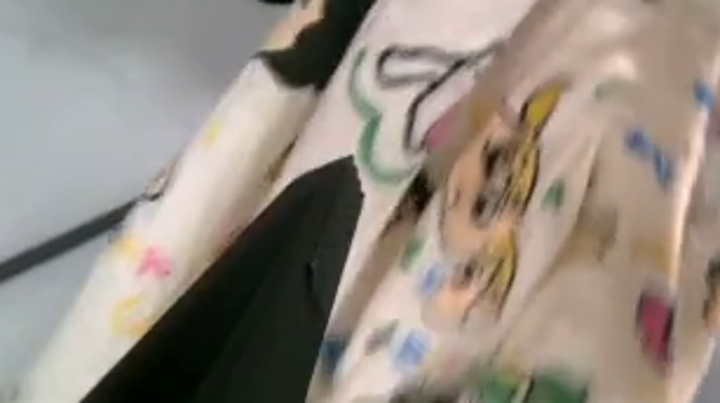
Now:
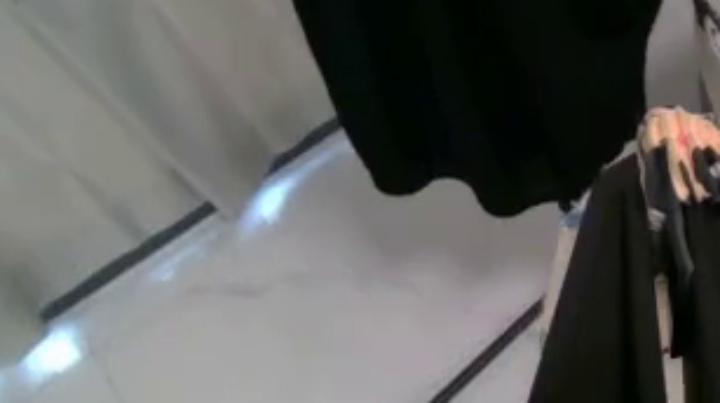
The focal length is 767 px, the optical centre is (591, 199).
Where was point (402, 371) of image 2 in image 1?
[69, 169]
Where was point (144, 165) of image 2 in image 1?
out of view
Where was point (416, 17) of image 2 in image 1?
out of view
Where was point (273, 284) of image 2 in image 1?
out of view
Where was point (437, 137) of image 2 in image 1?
out of view
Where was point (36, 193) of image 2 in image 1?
out of view
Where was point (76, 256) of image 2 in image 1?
out of view
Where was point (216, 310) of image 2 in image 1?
out of view
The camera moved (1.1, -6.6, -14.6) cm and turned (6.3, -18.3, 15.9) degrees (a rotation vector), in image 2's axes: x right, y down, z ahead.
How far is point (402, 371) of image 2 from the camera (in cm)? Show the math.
Same point in image 1: (69, 169)
Lens distortion: too large to triangulate
Estimated depth ≈ 114.6 cm
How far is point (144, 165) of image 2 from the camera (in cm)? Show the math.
Same point in image 1: out of view, so can't triangulate
Estimated depth ≈ 126.9 cm
